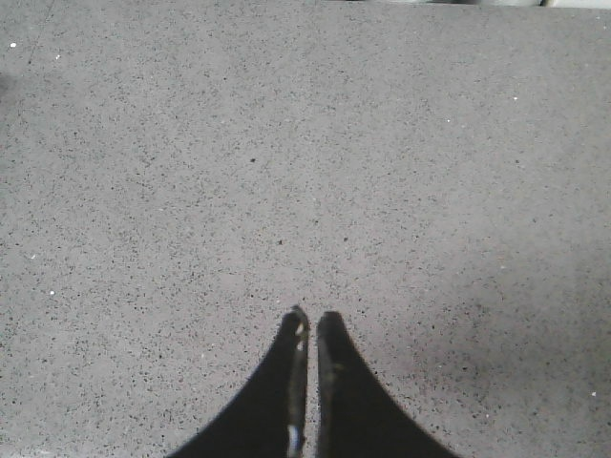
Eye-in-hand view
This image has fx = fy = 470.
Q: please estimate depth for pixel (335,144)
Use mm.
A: I'd say 468 millimetres.
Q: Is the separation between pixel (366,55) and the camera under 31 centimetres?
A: no
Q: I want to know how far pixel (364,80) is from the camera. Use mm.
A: It's 497 millimetres away.
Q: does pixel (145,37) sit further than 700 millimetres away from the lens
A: no
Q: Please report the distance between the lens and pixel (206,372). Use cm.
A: It's about 39 centimetres away.
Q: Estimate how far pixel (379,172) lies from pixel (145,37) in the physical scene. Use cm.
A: Just about 31 centimetres.
